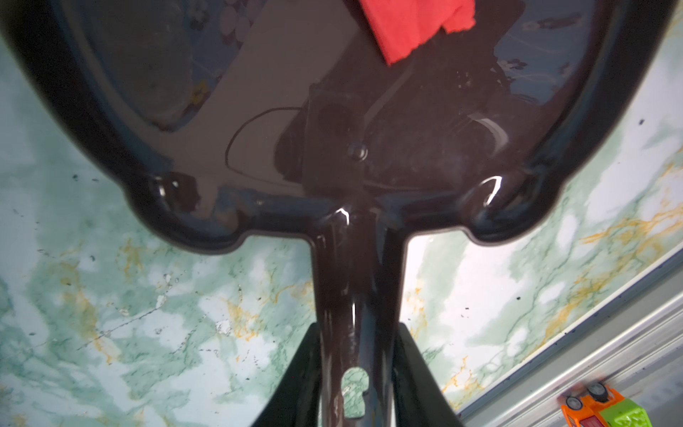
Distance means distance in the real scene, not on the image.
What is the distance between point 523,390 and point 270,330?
0.224 m

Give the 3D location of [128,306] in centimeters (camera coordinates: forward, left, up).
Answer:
(12.9, 12.3, -5.5)

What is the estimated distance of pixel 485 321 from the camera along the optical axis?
0.157 metres

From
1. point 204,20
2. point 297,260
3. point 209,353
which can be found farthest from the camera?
point 209,353

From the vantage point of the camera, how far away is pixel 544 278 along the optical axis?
0.474 ft

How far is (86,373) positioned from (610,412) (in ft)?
1.229

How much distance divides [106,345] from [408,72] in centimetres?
21.1

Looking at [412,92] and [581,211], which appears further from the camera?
[581,211]

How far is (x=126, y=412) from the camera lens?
16.8 centimetres

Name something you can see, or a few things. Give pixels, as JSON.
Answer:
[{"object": "dark brown dustpan", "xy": [333, 110]}]

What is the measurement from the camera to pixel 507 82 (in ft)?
0.245

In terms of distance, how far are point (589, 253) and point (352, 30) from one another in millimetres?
171

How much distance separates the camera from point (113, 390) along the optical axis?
157mm

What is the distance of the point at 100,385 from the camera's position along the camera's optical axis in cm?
15.4

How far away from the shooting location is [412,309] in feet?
0.483

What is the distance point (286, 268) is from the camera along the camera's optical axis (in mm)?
126

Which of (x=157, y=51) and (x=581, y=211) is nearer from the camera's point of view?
(x=157, y=51)

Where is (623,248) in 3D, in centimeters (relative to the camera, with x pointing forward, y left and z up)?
(13.9, -15.5, -2.8)
